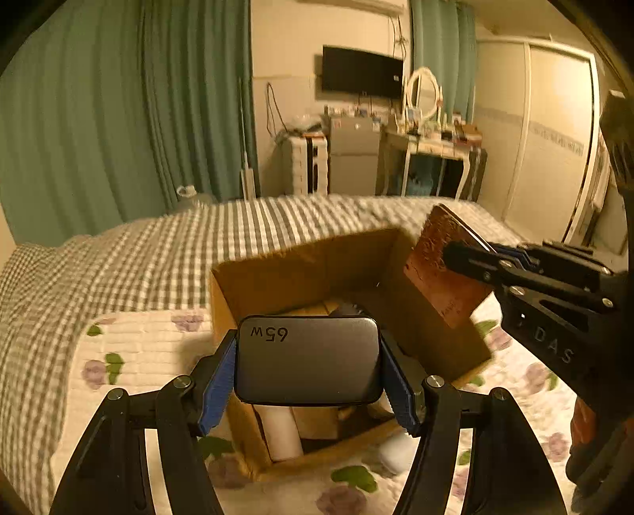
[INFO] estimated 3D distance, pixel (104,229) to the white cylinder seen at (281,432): 1.4 meters
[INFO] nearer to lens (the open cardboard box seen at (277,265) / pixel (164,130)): the open cardboard box seen at (277,265)
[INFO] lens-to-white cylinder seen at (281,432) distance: 0.2 meters
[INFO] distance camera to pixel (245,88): 1.5 meters
